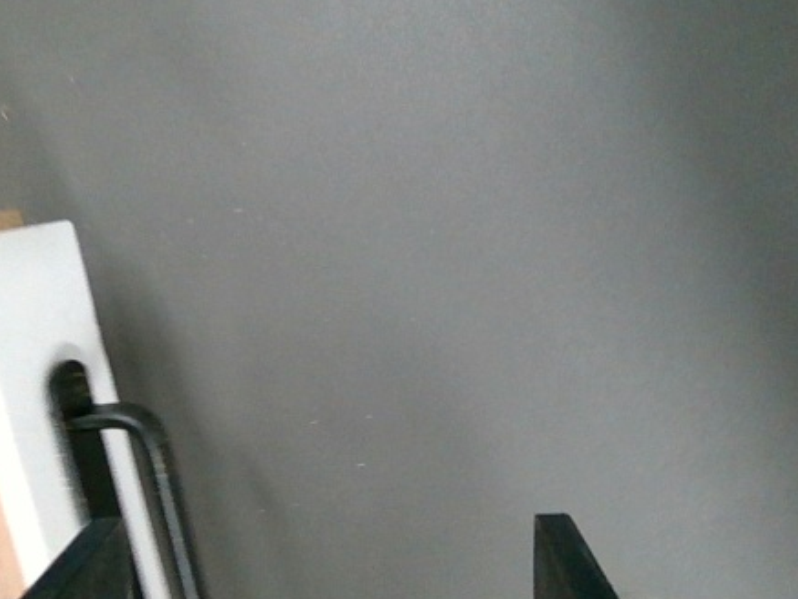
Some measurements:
1. Need the left-right offset of the handle at (165, 526) wrt the fingertips. Answer in cm.
left: 7.6 centimeters
2. What advance is still needed to bring the fingertips level with the handle at (165, 526) (cm)?
around 11.7 centimeters
